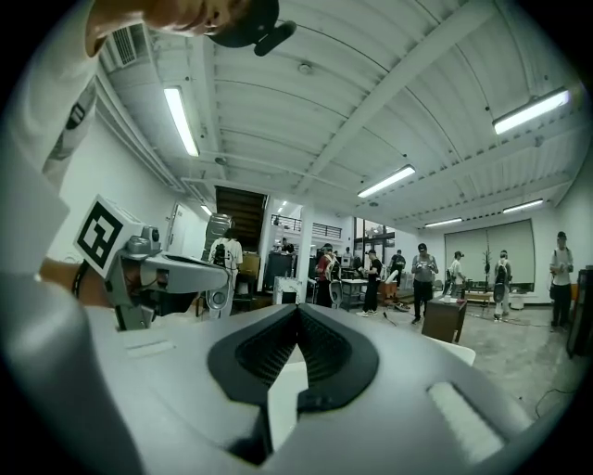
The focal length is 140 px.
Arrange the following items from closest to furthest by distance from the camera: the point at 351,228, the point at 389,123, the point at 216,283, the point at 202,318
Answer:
the point at 216,283
the point at 389,123
the point at 202,318
the point at 351,228

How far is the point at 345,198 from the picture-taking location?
11.359ft

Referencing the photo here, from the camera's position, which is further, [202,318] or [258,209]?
[258,209]

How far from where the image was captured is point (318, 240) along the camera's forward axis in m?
4.669

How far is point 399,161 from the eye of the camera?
181.9 cm

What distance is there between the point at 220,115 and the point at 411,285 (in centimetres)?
739.9

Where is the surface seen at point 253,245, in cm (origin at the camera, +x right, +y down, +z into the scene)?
(-126.6, 31.4, 381.6)

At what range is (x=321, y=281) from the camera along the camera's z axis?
2755mm

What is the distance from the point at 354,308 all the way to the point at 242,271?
9.643 ft

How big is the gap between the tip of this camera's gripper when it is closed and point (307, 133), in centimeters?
212.2

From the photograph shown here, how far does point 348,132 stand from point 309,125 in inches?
20.67

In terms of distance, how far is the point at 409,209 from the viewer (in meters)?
3.332

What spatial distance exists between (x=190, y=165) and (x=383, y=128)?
351.8 cm

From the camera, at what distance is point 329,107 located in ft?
4.053

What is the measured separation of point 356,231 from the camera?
5.242m

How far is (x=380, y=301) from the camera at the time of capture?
368.9 centimetres

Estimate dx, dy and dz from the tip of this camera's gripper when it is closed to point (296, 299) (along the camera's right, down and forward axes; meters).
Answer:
(-0.018, 1.145, 2.325)

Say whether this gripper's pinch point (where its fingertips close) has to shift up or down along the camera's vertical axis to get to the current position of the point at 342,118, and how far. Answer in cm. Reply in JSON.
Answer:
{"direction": "up", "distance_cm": 145.4}

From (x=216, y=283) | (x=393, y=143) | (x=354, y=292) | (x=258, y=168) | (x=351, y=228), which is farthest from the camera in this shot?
(x=351, y=228)

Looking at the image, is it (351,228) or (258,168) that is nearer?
(258,168)

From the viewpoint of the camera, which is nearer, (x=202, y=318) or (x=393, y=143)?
(x=393, y=143)

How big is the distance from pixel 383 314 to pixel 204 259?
4.305 metres

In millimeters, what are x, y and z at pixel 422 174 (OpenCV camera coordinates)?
(2261, -1085, 1933)

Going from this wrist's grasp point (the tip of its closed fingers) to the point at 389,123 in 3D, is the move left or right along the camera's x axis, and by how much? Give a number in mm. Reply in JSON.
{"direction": "right", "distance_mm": 1116}

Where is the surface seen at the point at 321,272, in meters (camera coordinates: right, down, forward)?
(0.461, 0.771, 2.747)

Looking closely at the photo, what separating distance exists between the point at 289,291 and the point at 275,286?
1.037 ft

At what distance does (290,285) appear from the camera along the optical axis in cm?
245.1
